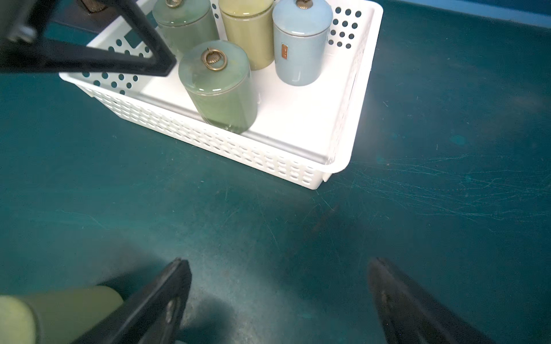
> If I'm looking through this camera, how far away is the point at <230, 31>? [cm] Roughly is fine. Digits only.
28
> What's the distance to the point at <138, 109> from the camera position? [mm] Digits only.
233
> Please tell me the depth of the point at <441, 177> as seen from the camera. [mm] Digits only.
254
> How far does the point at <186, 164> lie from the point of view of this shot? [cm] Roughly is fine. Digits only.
27
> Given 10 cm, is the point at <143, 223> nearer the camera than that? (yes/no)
No
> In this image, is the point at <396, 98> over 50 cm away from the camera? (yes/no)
No
